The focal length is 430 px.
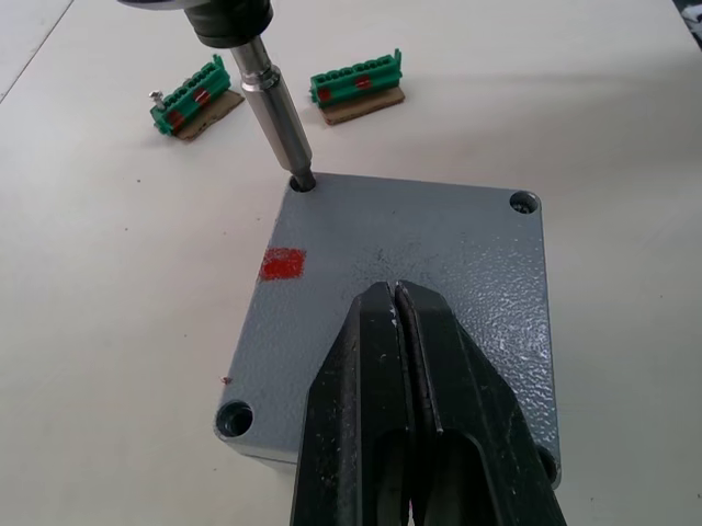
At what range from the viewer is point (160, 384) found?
13.9 centimetres

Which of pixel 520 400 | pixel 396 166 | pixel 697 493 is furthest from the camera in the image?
pixel 396 166

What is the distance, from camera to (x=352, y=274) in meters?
0.11

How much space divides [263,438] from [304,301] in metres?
0.03

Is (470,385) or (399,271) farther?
(399,271)

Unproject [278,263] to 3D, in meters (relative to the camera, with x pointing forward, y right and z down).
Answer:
(0.109, -0.018, 0.000)

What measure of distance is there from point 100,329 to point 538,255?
0.14 m

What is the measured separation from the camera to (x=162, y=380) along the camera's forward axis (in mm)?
139

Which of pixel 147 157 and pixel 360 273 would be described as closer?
pixel 360 273

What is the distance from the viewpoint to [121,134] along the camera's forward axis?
0.21 m

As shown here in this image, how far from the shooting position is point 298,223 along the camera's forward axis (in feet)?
0.38

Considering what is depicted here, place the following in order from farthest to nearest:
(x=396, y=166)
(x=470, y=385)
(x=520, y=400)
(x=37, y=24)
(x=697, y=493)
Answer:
(x=37, y=24), (x=396, y=166), (x=697, y=493), (x=520, y=400), (x=470, y=385)

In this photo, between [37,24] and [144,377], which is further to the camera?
[37,24]

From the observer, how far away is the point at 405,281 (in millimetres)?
98

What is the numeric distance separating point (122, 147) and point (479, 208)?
17.3 centimetres

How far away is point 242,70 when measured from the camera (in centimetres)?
8.7

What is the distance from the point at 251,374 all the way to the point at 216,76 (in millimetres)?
172

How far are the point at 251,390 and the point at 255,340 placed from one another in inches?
0.45

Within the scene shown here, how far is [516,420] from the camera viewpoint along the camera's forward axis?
0.198ft

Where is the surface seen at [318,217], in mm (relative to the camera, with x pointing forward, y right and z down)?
(116, -8, -12)

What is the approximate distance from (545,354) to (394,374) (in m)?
0.05

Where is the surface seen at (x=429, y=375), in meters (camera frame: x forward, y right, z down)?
(0.063, 0.012, 0.017)

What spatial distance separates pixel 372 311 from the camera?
81 mm
